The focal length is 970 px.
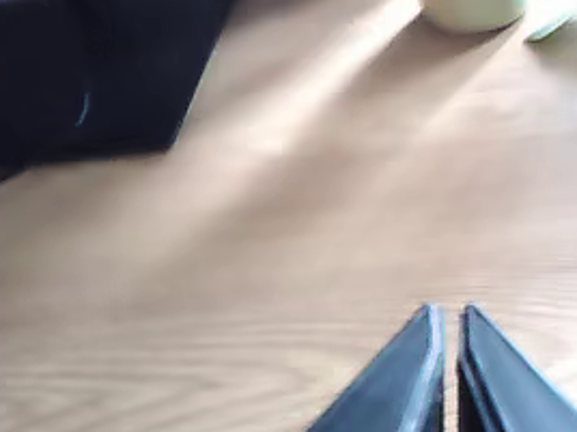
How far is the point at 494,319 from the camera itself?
363mm

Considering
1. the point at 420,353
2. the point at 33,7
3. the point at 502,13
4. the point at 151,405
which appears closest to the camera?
the point at 420,353

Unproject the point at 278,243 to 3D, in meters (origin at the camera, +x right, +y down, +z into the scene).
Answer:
(-0.004, 0.012, 0.430)

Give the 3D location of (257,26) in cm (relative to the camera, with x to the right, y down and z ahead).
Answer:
(-1.9, -11.2, 58.0)

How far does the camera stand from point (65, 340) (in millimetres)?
421

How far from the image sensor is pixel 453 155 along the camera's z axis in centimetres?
44.0

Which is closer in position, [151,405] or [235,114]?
[151,405]

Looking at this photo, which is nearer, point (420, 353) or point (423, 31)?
point (420, 353)

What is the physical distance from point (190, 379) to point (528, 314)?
130 mm

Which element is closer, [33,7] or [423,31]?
[423,31]

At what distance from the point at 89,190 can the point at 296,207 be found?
113 mm

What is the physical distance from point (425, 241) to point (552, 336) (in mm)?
75

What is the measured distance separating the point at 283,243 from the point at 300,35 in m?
0.174

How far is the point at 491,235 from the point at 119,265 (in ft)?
0.542

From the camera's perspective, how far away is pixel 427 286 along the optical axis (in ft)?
1.260

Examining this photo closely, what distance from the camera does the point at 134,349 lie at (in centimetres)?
40.7

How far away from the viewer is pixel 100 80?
56.0cm

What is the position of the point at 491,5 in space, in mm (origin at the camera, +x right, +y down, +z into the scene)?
(106, -111, 499)

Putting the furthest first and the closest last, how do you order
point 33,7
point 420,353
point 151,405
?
point 33,7 > point 151,405 > point 420,353

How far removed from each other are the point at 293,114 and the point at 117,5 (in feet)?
0.605

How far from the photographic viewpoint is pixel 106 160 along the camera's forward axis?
1.686 ft

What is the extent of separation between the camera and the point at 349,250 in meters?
0.413

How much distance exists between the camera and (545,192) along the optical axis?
0.404 meters
